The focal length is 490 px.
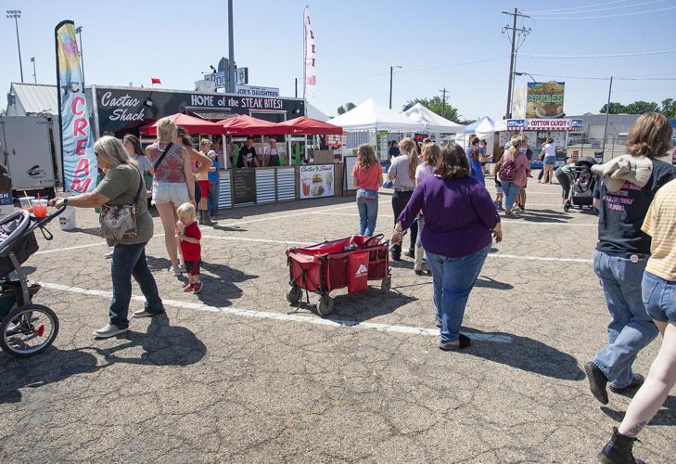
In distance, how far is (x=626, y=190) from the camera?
10.2ft

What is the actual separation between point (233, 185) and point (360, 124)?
10.5 meters

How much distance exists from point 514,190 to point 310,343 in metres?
7.63

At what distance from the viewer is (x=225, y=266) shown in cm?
684

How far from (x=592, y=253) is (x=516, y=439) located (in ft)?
17.8

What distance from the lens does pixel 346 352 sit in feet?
13.5

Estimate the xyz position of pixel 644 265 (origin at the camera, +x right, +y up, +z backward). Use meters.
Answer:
(1.89, -0.21, -3.01)

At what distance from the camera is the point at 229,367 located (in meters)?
3.88

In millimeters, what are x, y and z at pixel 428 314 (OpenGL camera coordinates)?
(925, -835, -4973)

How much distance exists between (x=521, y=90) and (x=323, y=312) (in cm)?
3364

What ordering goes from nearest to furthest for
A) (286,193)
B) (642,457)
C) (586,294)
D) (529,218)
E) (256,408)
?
(642,457) → (256,408) → (586,294) → (529,218) → (286,193)

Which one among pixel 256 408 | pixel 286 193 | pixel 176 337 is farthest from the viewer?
pixel 286 193

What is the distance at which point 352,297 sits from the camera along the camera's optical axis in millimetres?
5543

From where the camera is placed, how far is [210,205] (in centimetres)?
1135

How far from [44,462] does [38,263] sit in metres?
5.14

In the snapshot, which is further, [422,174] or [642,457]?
[422,174]

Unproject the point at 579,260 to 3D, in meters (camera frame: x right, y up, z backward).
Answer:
(3.50, -0.41, -7.09)

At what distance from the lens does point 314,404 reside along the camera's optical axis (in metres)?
3.33

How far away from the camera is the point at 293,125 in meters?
14.3

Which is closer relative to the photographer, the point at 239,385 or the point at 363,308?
the point at 239,385

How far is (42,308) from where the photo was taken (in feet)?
13.5

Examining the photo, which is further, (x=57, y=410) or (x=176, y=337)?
(x=176, y=337)

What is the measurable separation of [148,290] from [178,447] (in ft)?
7.40
